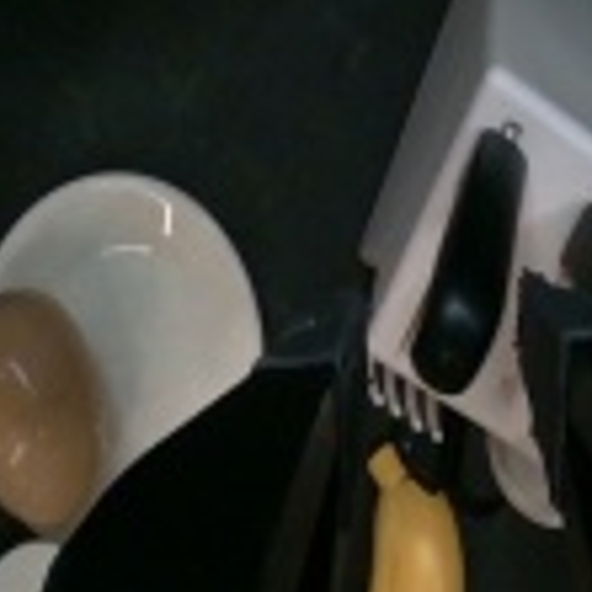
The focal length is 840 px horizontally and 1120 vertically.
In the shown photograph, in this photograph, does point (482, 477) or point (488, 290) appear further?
point (482, 477)

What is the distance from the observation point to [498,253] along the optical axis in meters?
0.155

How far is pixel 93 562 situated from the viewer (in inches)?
3.23

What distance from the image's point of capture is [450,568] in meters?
0.285

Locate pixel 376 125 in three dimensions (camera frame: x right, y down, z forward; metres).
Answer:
(0.030, -0.048, 0.311)

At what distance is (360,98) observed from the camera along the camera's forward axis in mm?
310

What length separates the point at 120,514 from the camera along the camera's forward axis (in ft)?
0.290

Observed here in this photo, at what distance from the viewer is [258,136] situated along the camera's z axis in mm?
310

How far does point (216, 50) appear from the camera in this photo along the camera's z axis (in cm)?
30.9

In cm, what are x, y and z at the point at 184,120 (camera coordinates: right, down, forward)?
(-4.0, -4.8, 30.9)

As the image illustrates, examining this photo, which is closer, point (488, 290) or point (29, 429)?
point (488, 290)

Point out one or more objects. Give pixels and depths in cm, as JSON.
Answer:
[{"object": "white knife block", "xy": [562, 120], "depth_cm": 18.2}]

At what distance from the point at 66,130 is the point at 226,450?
9.08 inches

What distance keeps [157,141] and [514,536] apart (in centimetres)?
17.2

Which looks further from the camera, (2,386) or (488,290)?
(2,386)

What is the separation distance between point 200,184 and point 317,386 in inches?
8.16

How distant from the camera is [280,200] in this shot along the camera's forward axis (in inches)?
12.22

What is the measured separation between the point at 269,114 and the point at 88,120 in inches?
2.53
